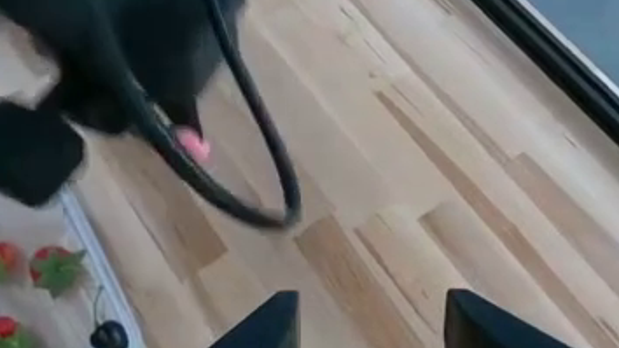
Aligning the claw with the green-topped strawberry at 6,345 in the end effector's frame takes 22.9 cm to the left and 16.1 cm down.
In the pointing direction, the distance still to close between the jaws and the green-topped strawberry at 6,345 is 23.5 cm.
